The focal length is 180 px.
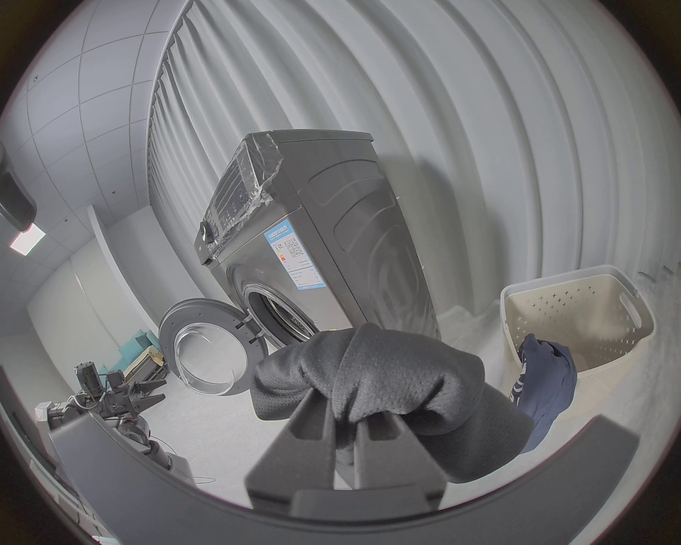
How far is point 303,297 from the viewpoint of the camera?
322mm

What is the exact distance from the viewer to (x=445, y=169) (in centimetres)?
49.2

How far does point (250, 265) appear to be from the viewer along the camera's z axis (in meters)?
0.366

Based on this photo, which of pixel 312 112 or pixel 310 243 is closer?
pixel 310 243

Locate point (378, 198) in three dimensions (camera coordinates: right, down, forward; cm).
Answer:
(9.1, -17.9, 42.6)

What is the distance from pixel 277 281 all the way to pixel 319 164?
22.5 cm

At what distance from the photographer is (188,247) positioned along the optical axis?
7.510 feet

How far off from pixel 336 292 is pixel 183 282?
14.114ft

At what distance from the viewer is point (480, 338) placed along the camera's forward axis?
0.647 m

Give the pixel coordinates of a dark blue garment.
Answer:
[546, 383]

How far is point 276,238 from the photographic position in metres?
0.265

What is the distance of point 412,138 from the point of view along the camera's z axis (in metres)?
0.524

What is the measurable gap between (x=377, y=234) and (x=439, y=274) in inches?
21.52

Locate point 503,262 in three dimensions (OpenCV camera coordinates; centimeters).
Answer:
(65.8, -4.1, 59.8)

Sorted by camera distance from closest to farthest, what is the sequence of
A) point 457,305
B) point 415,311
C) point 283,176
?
1. point 283,176
2. point 415,311
3. point 457,305

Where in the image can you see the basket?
(588, 312)

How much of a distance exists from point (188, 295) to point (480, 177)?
4.371 m

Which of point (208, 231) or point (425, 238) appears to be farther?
point (425, 238)

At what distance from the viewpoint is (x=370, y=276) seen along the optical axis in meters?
0.345
